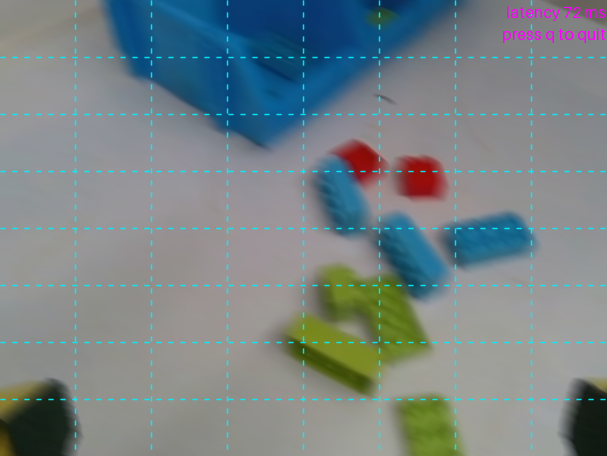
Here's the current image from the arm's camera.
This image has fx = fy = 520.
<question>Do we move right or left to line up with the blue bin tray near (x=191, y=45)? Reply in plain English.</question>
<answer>Left, as far as I can tell.</answer>
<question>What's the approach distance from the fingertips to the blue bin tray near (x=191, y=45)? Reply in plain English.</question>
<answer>Looks like 0.402m.</answer>
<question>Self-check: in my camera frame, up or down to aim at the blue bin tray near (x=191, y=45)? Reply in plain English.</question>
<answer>Up in the wrist-cam view.</answer>
